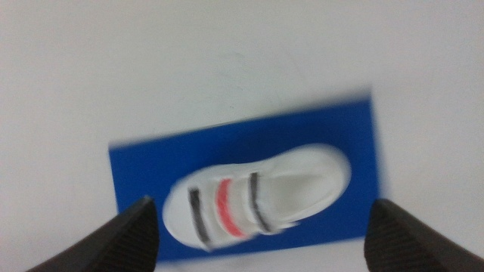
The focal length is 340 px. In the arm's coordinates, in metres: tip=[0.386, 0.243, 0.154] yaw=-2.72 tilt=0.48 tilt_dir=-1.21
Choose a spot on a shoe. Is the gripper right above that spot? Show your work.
Shoe: pixel (257, 197)
Going straight down, the gripper lands at: (247, 207)
Gap right in the image ≈ 0.006 m
Gap up in the image ≈ 0.007 m
Image right, in the arm's axes = (cos(yaw), sin(yaw)) = (cos(-2.72), sin(-2.72)) = (-0.912, -0.409)
Image up, in the arm's axes = (-sin(yaw), cos(yaw)) = (0.409, -0.912)
Move = gap right × image right + gap up × image up = 0.006 × (-0.912, -0.409) + 0.007 × (0.409, -0.912) = (-0.003, -0.009) m
Target = tip + move = (0.386, 0.243) + (-0.003, -0.009) = (0.383, 0.234) m
Distance to move = √((-0.003)² + (-0.009)²) = 0.009 m
Lined up (within 0.02 m)? 0.009 < 0.02, so yes
